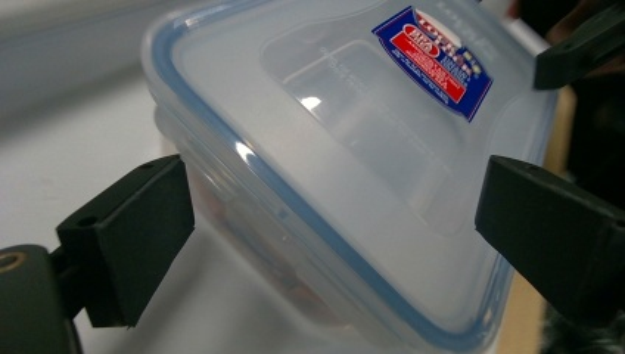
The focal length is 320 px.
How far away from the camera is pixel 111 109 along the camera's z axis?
5.41 inches

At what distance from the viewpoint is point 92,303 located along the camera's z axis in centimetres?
6.4

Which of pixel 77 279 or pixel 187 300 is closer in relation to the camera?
pixel 77 279

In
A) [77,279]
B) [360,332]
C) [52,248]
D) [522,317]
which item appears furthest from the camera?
[522,317]

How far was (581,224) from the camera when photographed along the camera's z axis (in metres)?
0.07

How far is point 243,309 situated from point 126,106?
0.10m

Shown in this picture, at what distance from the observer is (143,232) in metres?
0.07

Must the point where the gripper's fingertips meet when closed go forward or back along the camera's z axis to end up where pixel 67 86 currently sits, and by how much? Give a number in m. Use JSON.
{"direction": "forward", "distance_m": 0.026}

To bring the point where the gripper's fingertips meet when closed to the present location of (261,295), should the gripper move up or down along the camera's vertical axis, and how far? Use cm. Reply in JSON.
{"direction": "down", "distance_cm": 5.2}

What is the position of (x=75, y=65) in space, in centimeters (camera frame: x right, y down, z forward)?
(-10.4, -4.9, 13.9)

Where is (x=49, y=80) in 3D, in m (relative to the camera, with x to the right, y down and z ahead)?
(-0.109, -0.040, 0.132)

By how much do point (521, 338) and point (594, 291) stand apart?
0.14 meters

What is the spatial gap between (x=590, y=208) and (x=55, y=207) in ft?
0.51

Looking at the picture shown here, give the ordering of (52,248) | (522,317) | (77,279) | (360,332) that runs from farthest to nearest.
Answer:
(522,317) → (360,332) → (52,248) → (77,279)

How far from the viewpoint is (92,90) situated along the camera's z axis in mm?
137

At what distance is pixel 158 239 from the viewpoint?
7.8 centimetres

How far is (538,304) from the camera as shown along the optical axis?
198 millimetres

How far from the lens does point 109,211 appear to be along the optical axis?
6.3 centimetres

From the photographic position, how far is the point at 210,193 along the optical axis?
0.420 ft

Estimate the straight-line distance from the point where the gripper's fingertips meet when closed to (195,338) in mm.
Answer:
77

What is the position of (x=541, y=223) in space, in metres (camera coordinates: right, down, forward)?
(0.054, 0.011, 0.075)

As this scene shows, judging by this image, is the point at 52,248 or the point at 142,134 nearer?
the point at 52,248

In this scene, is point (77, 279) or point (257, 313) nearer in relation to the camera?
point (77, 279)

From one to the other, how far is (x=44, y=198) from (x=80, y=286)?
7.2 centimetres

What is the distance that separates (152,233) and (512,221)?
0.09 m

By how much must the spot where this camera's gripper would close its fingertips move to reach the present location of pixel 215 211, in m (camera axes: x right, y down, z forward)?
(-0.042, 0.018, 0.017)
